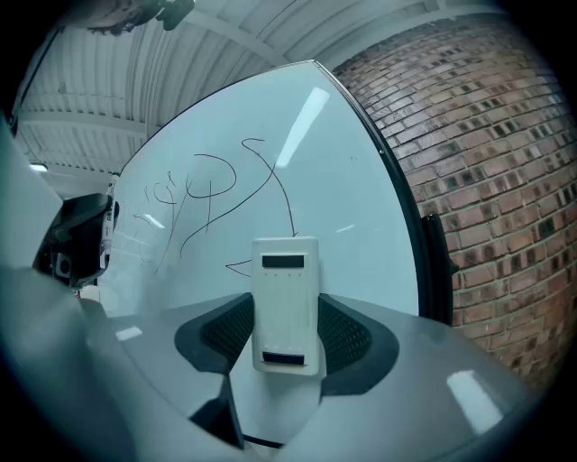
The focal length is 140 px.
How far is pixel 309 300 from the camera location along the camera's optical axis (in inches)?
3.54

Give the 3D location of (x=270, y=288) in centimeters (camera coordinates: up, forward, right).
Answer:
(-4.3, 9.5, -1.5)

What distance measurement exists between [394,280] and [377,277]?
19mm

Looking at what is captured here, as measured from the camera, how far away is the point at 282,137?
18.1 cm

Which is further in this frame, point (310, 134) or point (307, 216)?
point (310, 134)

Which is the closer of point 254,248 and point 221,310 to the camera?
point 221,310

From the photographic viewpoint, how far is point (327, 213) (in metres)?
0.139

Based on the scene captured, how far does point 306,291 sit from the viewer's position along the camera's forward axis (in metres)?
0.092

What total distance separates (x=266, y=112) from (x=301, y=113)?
74 millimetres

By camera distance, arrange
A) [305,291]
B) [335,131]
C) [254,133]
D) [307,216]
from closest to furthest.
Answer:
1. [305,291]
2. [307,216]
3. [335,131]
4. [254,133]

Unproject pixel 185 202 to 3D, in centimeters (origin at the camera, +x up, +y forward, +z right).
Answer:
(4.5, 19.1, -17.3)

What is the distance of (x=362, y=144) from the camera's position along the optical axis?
0.493 ft

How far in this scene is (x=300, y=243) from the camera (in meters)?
0.100

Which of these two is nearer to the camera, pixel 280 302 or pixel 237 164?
pixel 280 302

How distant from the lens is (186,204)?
0.189 meters

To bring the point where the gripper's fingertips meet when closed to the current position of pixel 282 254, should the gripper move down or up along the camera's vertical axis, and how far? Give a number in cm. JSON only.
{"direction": "up", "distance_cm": 3.5}

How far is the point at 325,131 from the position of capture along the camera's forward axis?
0.552 ft

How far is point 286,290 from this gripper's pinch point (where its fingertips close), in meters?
0.016

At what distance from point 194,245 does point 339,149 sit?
234mm

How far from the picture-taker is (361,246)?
124mm

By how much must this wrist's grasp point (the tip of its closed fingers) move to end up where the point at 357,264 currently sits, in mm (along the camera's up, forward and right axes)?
(19, 14, 72)

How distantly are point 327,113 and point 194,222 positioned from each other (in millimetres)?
268

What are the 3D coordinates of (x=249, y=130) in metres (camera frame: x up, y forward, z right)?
(0.176, 0.205, -0.072)

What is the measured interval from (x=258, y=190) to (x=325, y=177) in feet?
0.270

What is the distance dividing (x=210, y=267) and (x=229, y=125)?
270 millimetres

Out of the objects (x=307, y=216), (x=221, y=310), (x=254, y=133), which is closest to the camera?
(x=221, y=310)

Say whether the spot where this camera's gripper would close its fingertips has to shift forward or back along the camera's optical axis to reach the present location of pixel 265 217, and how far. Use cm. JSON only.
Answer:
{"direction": "forward", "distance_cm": 4.6}
